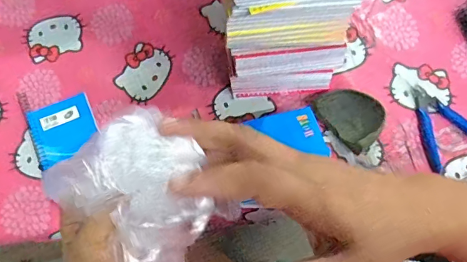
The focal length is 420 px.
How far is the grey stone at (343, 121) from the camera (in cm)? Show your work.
Endpoints: (317, 94), (373, 144)
Real span ≈ 9.9 cm
Apparent span = √((373 − 317)² + (144 − 94)²) = 75 px
Distance = focal length × real span / apparent span = 420 × 9.9 / 75 = 55.4 cm
